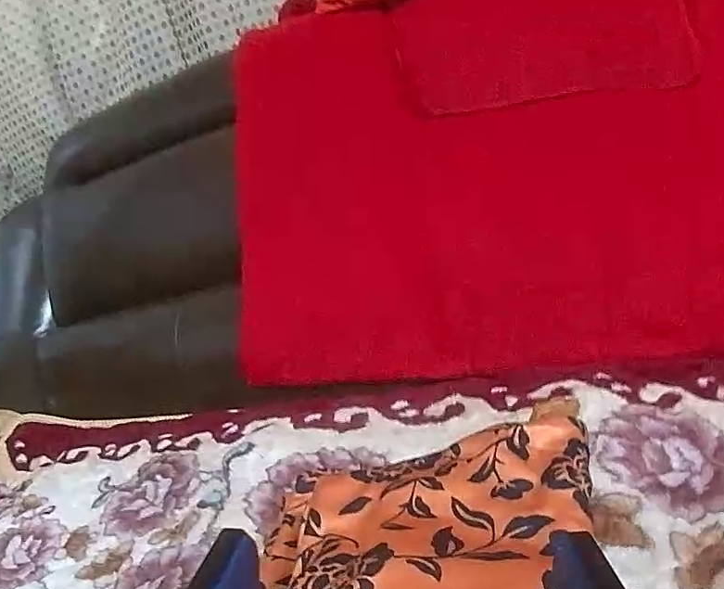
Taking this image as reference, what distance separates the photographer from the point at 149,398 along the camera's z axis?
0.770 meters

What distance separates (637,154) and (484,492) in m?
0.435

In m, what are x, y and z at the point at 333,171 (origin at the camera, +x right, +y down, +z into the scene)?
(-0.037, -0.157, 0.715)

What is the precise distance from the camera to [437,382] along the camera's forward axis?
638 millimetres

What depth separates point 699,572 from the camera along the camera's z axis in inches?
11.36

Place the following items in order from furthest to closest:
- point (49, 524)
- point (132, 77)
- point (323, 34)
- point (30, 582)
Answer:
point (132, 77) > point (323, 34) > point (49, 524) > point (30, 582)

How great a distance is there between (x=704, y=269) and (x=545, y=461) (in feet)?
1.083

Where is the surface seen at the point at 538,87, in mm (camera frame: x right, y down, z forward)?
(205, -255, 636)

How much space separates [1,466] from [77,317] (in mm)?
291

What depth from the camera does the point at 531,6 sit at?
64.3cm

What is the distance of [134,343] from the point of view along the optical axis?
791mm

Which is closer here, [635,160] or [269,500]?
[269,500]

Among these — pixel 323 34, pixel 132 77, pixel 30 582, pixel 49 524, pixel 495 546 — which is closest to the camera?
pixel 495 546

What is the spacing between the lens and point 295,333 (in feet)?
2.266

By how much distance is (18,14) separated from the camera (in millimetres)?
956

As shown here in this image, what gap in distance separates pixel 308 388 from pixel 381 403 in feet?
0.406

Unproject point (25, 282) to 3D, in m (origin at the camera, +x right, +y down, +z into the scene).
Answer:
(-0.687, -0.050, 1.027)

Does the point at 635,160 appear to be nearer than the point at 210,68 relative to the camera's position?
Yes

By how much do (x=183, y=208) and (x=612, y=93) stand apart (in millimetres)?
598

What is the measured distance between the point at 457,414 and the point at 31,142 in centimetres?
110.3

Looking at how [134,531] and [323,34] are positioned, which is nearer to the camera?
[134,531]

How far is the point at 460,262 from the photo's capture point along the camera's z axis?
64.7cm

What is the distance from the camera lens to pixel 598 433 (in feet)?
1.377
